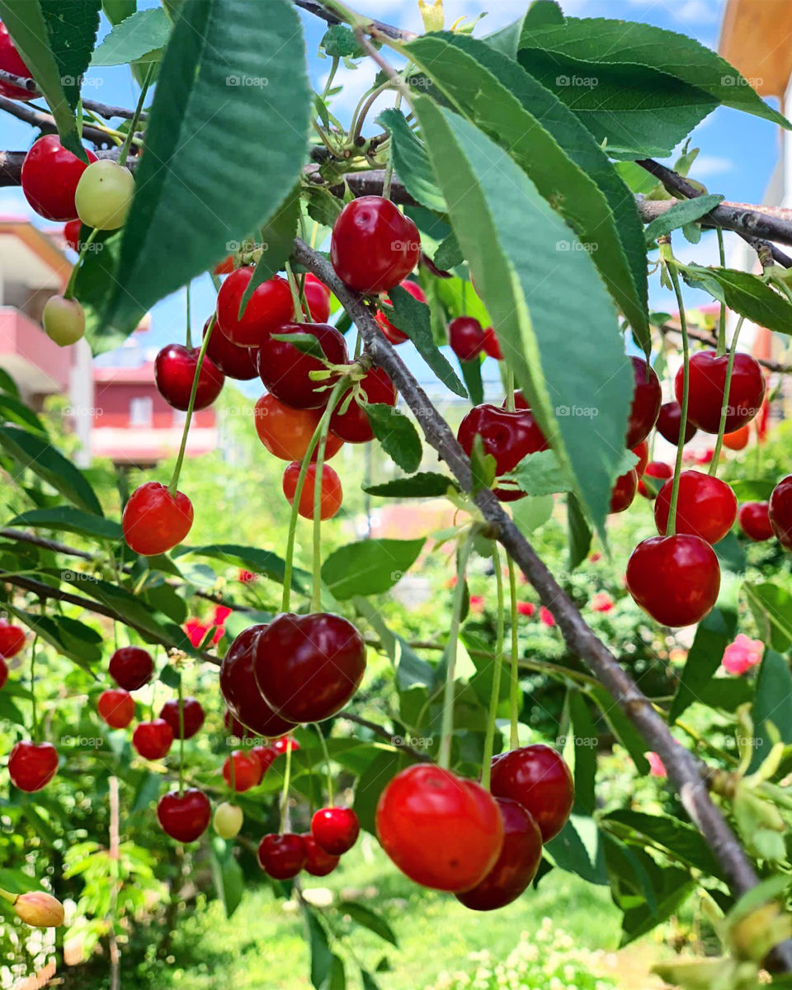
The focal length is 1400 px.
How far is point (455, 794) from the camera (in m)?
0.23
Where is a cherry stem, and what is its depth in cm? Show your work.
Position in the image: (495, 672)
Edge pixels: (487, 789), (497, 544)
Size in pixels = √((497 - 487)² + (789 - 544)²) = 245 px
True size ≈ 4.6 cm
Distance from the camera = focal length · true size / size in pixels = 1400 · 4.6 / 245 = 26.3 cm
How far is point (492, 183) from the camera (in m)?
0.21
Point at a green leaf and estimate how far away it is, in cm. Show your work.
Position in the image: (538, 302)
Edge pixels: (425, 97), (603, 525)
Size in pixels = √((603 - 425)² + (525 - 97)²) = 464 px
True size ≈ 6.7 cm
Distance from the camera = focal length · true size / size in pixels = 1400 · 6.7 / 464 = 20.2 cm
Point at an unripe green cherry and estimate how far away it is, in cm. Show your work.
Position in the image: (104, 194)
Edge pixels: (99, 228), (110, 160)
Size in pixels = √((110 - 99)² + (228 - 160)²) = 69 px
True size ≈ 1.4 cm
Distance from the camera = focal length · true size / size in pixels = 1400 · 1.4 / 69 = 28.4 cm
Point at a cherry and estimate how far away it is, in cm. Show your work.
Position in the image: (440, 827)
Edge pixels: (389, 782), (488, 872)
Size in pixels = √((488 - 389)² + (872 - 782)²) = 134 px
True size ≈ 2.2 cm
Distance from the camera = focal length · true size / size in pixels = 1400 · 2.2 / 134 = 23.0 cm
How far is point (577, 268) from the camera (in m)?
0.21
